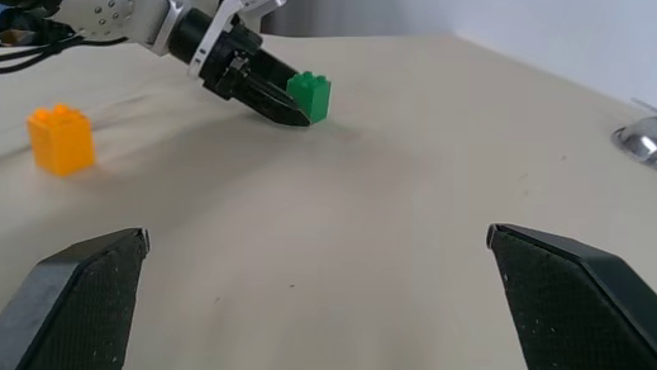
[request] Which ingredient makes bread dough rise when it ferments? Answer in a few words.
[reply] Yeast
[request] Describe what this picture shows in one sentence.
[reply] A robot arm with a black gripper is at a green toy brick on a pale surface, with an orange brick to the left and dark gripper fingers in the foreground.
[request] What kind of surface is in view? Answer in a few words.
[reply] A plain, pale beige surface
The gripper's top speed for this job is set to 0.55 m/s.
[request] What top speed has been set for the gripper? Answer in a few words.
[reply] 0.55 m/s
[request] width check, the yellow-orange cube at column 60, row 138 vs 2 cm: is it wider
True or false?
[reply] True.
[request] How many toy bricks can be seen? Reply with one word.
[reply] Two
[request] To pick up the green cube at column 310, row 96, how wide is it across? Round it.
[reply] Close to 4 cm.
